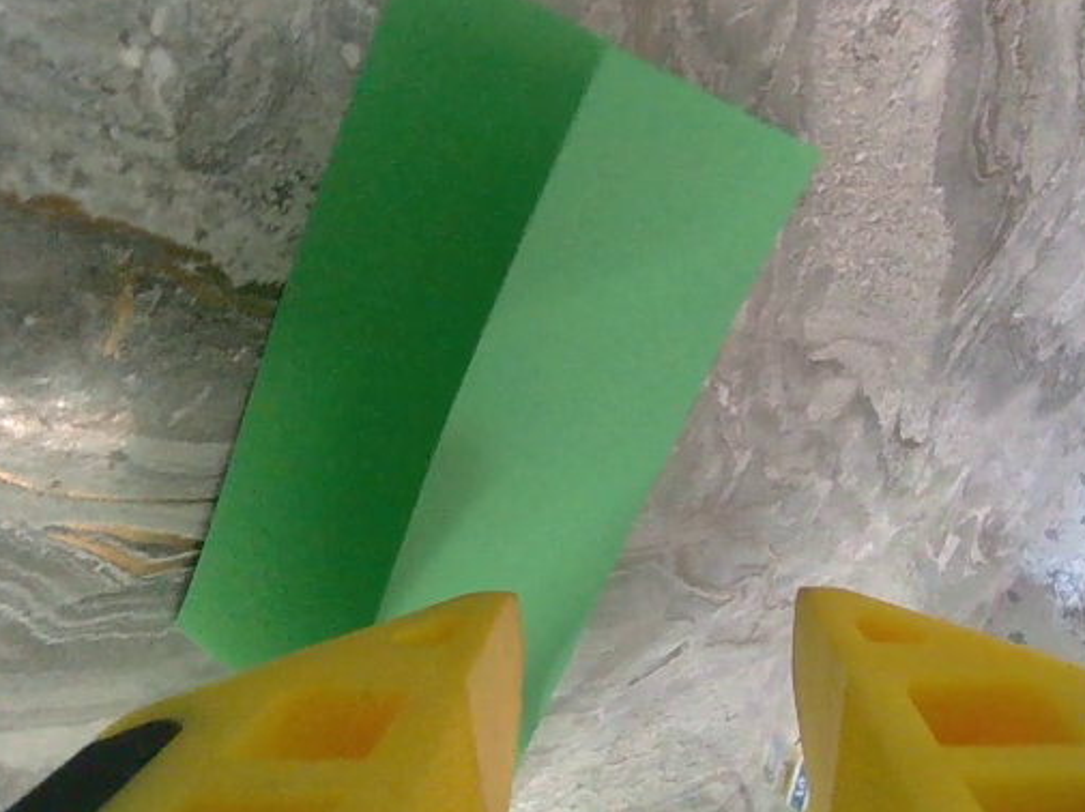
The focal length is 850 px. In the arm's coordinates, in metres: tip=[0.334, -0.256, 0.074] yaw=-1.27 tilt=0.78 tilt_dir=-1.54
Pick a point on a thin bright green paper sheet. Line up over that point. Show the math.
Thin bright green paper sheet: at (542, 230)
Going straight down, the gripper lands at: (496, 489)
Error right in the picture ≈ 0.008 m
Error up in the picture ≈ 0.036 m
Picture right, in the arm's axes = (cos(yaw), sin(yaw)) = (cos(-1.27), sin(-1.27)) = (0.296, -0.955)
Picture up, in the arm's axes = (-sin(yaw), cos(yaw)) = (0.955, 0.296)
Move = error right × picture right + error up × picture up = 0.008 × (0.296, -0.955) + 0.036 × (0.955, 0.296) = (0.037, 0.003) m
New position = tip + move = (0.334, -0.256) + (0.037, 0.003) = (0.371, -0.253) m
Length of the move = √(0.037² + 0.003²) = 0.037 m
Lined up already (within 0.02 m)? 0.037 ≥ 0.02, so no
